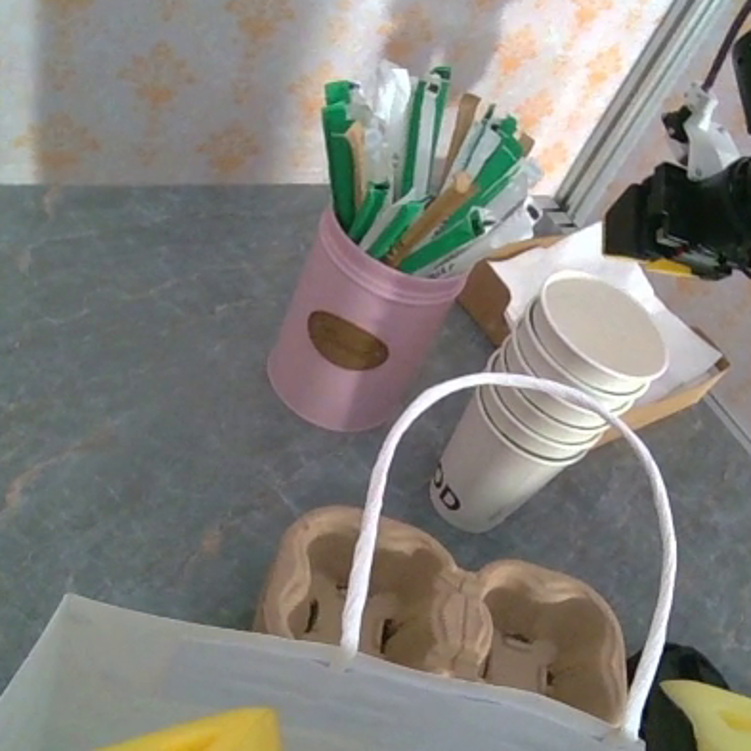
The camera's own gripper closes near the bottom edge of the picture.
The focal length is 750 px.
Query: Along the approach vector, what's the offset from the TCP to the oval brown label at pixel (x=350, y=346) (inches)?
Result: About 16.1 inches.
Query: lateral delta fingertips to the oval brown label at pixel (x=350, y=346)
Give it in inches.
Result: Should be 3.0 inches left.
